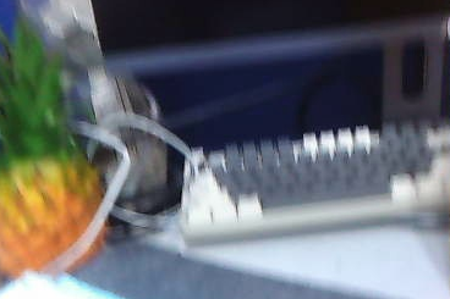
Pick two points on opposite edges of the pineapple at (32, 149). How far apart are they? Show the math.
Physical size ~ 17.8 cm
Edge pixels: (12, 38), (52, 259)
Size in pixels = sqrt((52 - 12)**2 + (259 - 38)**2) = 225 px
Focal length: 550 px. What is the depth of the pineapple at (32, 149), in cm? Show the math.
Distance = focal length * physical size / size in pixels = 550 * 17.8 / 225 = 43.5 cm
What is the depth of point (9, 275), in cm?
47.1
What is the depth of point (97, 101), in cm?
54.1
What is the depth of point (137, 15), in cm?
47.2
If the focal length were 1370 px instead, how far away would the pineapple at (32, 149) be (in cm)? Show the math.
Distance = focal length * physical size / size in pixels = 1370 * 17.8 / 225 = 108.4 cm
